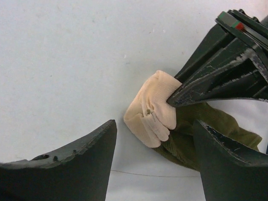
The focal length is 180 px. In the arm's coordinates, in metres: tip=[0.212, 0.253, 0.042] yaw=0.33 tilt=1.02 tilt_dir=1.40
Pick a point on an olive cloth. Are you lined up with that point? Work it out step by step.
Olive cloth: pixel (228, 122)
Spot straight below the gripper: (145, 121)
Error right in the image ≈ 0.130 m
Error up in the image ≈ -0.013 m
Image right, in the arm's axes = (cos(yaw), sin(yaw)) = (cos(0.33), sin(0.33)) = (0.946, 0.324)
Image up, in the arm's axes = (-sin(yaw), cos(yaw)) = (-0.324, 0.946)
Move = error right × image right + error up × image up = 0.130 × (0.946, 0.324) + (-0.013) × (-0.324, 0.946) = (0.127, 0.030) m
Goal = tip + move = (0.212, 0.253) + (0.127, 0.030) = (0.339, 0.283) m
Length of the move = √(0.127² + 0.030²) = 0.130 m
Lined up (within 0.02 m)? 0.130 ≥ 0.02, so no
